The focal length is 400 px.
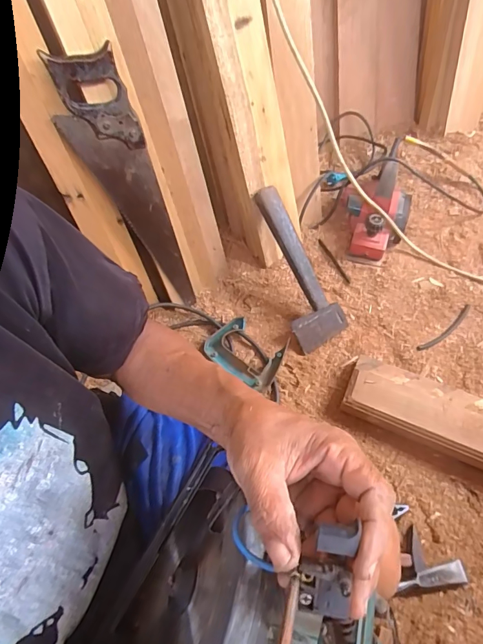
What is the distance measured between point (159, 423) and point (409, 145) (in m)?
1.002

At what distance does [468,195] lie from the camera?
3.464 feet

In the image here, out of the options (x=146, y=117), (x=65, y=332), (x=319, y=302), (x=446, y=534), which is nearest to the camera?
(x=65, y=332)

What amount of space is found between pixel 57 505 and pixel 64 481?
0.064ft

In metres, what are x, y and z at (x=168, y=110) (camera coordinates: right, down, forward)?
(-0.115, -0.333, 0.635)

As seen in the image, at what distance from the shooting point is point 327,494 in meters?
0.273

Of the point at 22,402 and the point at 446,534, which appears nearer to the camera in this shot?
the point at 22,402

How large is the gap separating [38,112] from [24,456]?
18.79 inches

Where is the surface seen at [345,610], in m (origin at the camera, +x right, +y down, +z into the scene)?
(0.056, 0.156, 0.219)

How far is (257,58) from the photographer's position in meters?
0.703

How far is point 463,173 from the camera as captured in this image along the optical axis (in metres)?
1.073

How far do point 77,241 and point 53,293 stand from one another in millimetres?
68

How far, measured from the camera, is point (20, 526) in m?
0.304

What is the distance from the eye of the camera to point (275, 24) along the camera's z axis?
0.685 m

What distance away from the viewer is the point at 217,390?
34.6cm

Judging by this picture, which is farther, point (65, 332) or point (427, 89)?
point (427, 89)

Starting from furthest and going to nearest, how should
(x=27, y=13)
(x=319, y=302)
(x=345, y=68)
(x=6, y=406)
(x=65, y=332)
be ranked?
(x=345, y=68) → (x=319, y=302) → (x=27, y=13) → (x=65, y=332) → (x=6, y=406)

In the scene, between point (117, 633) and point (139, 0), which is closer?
point (117, 633)

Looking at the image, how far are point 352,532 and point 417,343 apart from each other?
0.696 meters

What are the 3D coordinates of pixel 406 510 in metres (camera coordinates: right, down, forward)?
(0.284, 0.325, 0.695)

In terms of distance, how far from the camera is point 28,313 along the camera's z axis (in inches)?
11.22

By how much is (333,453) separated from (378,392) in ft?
1.757

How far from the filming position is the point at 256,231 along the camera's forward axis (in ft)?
2.911
